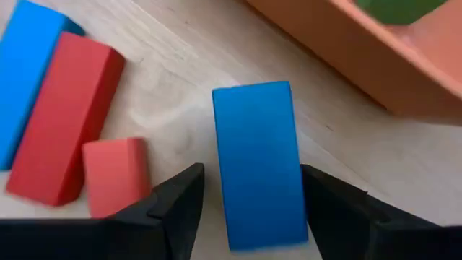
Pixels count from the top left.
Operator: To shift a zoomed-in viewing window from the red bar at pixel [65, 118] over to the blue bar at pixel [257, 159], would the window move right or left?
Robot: right
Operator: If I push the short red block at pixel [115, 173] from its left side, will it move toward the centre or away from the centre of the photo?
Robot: toward the centre
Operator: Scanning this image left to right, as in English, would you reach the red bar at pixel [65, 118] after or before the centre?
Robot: before
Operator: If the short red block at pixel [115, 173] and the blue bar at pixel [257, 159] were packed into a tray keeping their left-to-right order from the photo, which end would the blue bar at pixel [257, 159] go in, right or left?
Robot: right
